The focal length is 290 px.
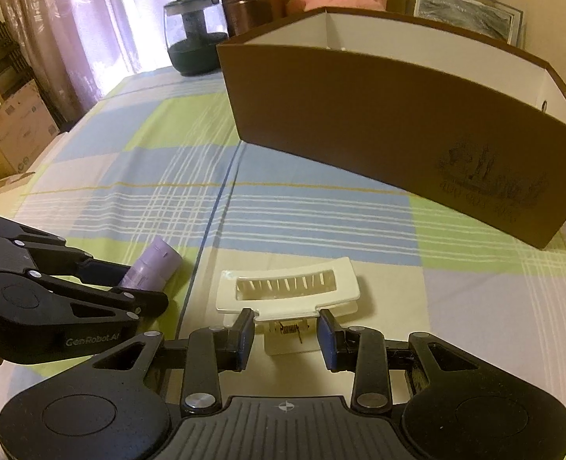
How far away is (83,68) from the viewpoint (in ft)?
4.209

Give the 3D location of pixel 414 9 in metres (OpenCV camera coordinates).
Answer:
(0.240, -0.413, 0.388)

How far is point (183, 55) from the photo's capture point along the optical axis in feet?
1.483

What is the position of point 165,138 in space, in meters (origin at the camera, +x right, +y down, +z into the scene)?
(-0.155, -0.123, 0.356)

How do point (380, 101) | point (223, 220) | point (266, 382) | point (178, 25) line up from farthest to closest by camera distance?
1. point (178, 25)
2. point (223, 220)
3. point (380, 101)
4. point (266, 382)

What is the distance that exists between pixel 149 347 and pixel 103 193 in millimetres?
292

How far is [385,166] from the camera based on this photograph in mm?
242

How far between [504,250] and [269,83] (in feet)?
0.822

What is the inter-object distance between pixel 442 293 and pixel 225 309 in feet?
0.485

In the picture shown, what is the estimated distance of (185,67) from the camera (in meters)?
0.479

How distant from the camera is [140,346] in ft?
0.258

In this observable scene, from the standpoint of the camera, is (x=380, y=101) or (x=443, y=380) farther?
(x=380, y=101)

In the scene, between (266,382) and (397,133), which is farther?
(397,133)

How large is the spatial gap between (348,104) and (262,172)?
0.108 metres

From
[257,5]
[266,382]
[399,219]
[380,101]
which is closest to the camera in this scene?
[266,382]

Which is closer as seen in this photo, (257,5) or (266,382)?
(266,382)

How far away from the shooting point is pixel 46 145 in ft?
3.938

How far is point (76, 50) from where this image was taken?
1.174m

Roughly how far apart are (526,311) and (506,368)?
0.051m

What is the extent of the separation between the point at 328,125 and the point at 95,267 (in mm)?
219

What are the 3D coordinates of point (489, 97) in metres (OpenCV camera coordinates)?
(0.133, -0.089, 0.142)

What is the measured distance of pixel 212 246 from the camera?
23.3 centimetres

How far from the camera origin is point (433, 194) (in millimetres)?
231
